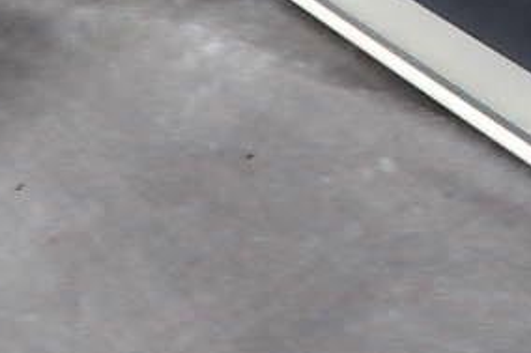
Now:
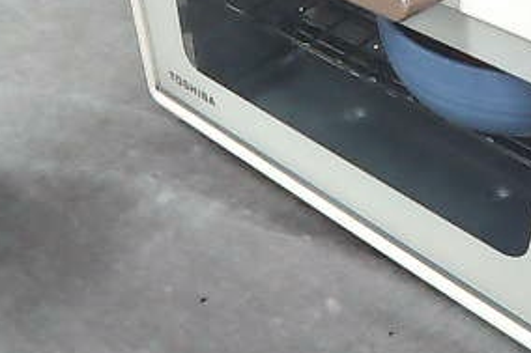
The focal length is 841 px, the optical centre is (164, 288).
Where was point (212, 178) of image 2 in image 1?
[263, 28]
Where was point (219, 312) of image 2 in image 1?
[265, 170]
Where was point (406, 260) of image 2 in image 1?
[471, 116]
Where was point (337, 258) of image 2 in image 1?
[394, 116]
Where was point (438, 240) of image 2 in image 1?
[509, 91]
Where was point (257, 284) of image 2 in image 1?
[306, 141]
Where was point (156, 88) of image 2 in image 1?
out of view
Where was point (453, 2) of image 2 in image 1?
out of view
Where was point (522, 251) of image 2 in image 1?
out of view
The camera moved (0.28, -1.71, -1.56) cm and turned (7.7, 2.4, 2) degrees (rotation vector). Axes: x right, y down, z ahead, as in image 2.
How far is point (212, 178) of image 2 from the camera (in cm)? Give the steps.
Match in image 1: (263, 28)
Lens distortion: small
With the camera's turn undone = (263, 28) rotated by (-7.7, -2.4, -2) degrees = (218, 146)
Shift in y = 146 - 178 = -32 px
Pixels from centre = 146 - 288 = -142 px
Depth = (focal length × move down - pixels from centre × move ahead) / shift = (841 × (-1.71) - (-142) × (-1.56)) / (-32) = (-1438.11 - 221.52) / (-32) = -1659.63 / (-32) = 51.9 cm
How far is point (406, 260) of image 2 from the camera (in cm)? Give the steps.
Match in image 1: (471, 116)
Lens distortion: small
With the camera's turn undone = (471, 116) rotated by (-7.7, -2.4, -2) degrees = (422, 223)
Shift in y = 223 - 260 = -37 px
Pixels from centre = 223 - 288 = -65 px
Depth = (focal length × move down - pixels from centre × move ahead) / shift = (841 × (-1.71) - (-65) × (-1.56)) / (-37) = (-1438.11 - 101.4) / (-37) = -1539.51 / (-37) = 41.6 cm
